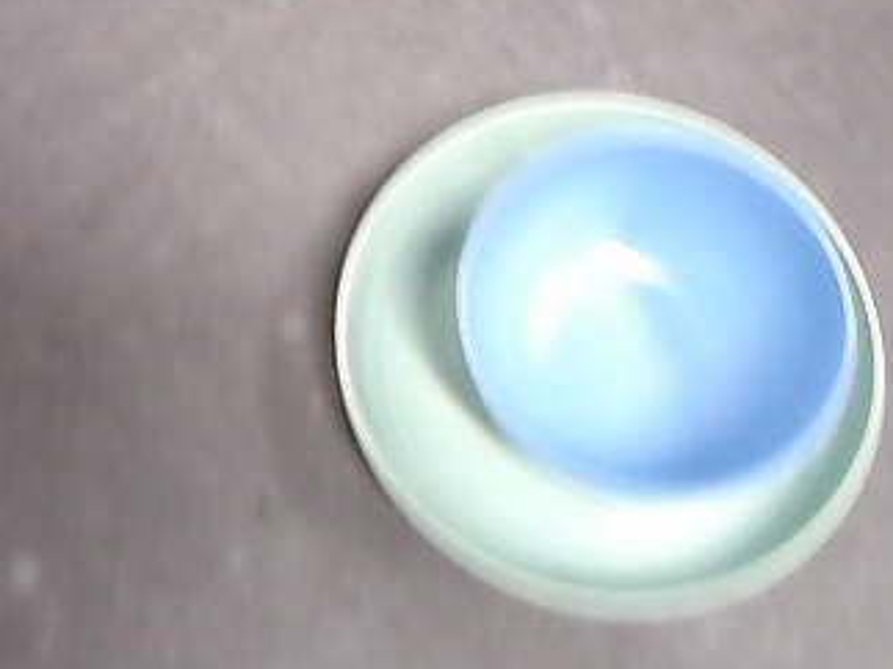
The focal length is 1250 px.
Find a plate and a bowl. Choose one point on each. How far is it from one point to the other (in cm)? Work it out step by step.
Plate: at (399, 388), depth: about 44.6 cm
Bowl: at (653, 313), depth: about 46.9 cm
Difference in the image plane: about 9.8 cm
Depth difference = 46.9 - 44.6 = 2.3 cm
Total distance = sqrt(difference in the image plane^2 + depth difference^2) = sqrt(9.8^2 + 2.3^2) = 10.1 cm
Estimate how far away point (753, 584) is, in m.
0.453
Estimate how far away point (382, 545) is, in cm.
43.7
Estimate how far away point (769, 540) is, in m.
0.453
